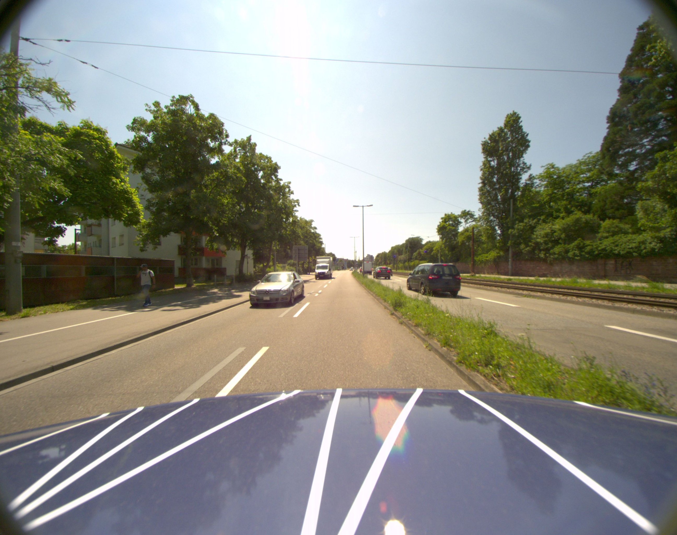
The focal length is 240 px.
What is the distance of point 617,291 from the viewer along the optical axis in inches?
578

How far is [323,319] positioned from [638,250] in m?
25.1

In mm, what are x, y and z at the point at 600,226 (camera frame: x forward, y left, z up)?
(22402, -24543, 4126)

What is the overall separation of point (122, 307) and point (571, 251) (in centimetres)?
3468

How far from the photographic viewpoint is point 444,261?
58.6m

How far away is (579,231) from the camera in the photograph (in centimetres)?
2289

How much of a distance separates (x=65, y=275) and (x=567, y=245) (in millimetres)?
40558

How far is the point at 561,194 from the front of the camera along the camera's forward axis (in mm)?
41838

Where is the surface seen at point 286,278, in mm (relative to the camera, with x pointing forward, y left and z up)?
(11680, 2616, -414)

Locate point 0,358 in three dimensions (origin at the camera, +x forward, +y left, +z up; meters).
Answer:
(4.46, 6.37, -1.64)

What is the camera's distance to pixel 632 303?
10192 millimetres

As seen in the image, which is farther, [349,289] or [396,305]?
[349,289]

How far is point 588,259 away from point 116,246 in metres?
49.3

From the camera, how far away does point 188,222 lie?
1612cm

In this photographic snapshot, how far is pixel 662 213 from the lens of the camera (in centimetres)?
1771

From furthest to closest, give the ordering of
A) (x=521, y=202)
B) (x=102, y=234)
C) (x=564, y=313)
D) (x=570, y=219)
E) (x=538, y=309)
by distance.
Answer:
1. (x=521, y=202)
2. (x=102, y=234)
3. (x=570, y=219)
4. (x=538, y=309)
5. (x=564, y=313)

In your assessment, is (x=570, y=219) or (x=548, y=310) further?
(x=570, y=219)

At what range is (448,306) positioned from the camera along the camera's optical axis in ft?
33.6

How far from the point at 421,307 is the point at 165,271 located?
712 inches

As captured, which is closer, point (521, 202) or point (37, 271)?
point (37, 271)

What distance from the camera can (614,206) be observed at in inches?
936

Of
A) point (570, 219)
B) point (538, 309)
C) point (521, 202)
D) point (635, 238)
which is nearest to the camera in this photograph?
point (538, 309)

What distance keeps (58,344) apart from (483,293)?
19.2m
